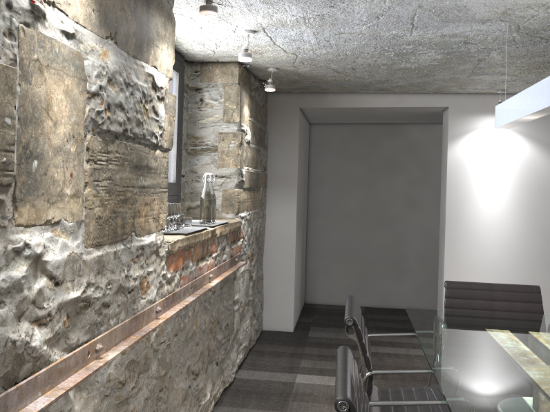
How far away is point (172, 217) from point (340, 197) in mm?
4082

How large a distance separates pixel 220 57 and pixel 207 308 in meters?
1.69

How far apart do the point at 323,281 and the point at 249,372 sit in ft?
8.73

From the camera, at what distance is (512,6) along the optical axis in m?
2.76

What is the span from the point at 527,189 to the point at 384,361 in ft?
6.36

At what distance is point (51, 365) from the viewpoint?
1522 mm

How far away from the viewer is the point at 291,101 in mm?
5472

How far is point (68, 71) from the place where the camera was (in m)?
1.60

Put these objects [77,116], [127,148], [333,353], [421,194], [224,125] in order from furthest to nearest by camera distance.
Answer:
1. [421,194]
2. [333,353]
3. [224,125]
4. [127,148]
5. [77,116]

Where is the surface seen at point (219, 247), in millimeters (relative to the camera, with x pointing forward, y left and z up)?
(3526, 320, -238)

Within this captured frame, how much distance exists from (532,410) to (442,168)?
4.05m

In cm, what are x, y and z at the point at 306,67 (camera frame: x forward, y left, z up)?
(431, -22, 98)

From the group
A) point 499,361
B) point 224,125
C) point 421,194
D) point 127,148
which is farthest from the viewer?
point 421,194

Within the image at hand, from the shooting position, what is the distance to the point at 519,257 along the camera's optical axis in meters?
5.28

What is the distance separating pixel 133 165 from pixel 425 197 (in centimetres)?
505

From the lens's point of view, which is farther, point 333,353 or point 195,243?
point 333,353

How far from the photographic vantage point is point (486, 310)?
318 centimetres

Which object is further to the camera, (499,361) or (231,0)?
(231,0)

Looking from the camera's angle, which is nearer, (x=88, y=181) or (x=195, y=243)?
(x=88, y=181)

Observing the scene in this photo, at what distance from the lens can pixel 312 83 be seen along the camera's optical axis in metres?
4.95

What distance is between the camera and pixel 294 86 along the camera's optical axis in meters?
5.13

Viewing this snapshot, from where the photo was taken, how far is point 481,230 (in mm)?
5310

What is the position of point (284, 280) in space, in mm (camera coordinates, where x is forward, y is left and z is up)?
(5529, -82, -668)
